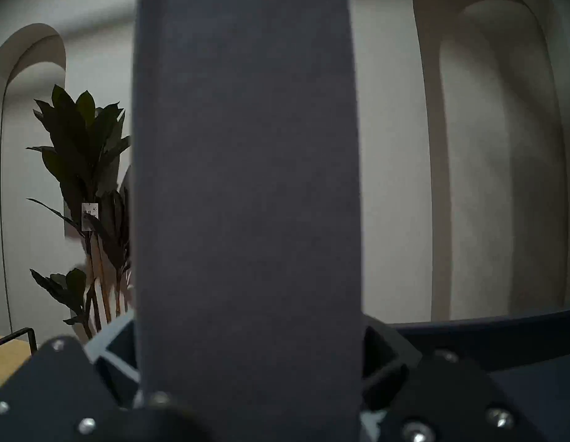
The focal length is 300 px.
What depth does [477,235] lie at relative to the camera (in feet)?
4.631

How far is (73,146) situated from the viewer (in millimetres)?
1088

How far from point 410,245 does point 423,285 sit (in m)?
0.176

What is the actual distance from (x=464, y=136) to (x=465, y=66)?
35.5 cm

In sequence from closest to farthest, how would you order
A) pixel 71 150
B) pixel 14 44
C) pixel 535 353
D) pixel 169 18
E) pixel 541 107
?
1. pixel 169 18
2. pixel 535 353
3. pixel 71 150
4. pixel 541 107
5. pixel 14 44

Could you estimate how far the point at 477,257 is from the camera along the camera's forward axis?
1.416m

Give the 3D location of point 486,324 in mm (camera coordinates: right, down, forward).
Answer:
(194, 99, 279)

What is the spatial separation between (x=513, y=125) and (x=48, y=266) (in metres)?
2.715

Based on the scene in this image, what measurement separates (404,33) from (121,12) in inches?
55.54

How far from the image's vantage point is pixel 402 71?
48.61 inches

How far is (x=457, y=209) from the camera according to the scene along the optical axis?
141.8 centimetres

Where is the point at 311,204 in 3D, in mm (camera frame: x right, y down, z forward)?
(5, -3, 58)

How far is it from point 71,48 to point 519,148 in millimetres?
2388

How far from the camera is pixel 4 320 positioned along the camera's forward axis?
171.6 centimetres

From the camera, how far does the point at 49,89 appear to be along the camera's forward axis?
1620 mm

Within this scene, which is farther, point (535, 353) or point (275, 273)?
point (535, 353)

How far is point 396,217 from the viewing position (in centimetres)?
126.6

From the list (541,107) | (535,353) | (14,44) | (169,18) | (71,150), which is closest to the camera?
(169,18)

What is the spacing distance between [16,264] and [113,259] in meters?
1.099

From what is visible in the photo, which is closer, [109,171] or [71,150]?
[71,150]

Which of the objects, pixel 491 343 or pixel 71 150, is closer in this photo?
pixel 491 343

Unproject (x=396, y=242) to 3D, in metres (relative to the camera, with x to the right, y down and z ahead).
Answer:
(0.463, 0.089, 1.272)

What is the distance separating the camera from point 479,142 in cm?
139.0
